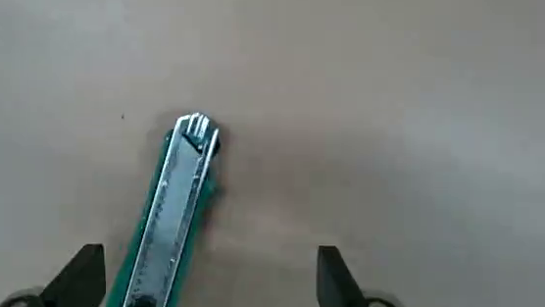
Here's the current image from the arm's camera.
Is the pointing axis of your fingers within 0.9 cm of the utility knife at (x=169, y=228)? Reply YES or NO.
NO
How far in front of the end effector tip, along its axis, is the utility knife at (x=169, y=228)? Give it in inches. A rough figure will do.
It's 1 in.
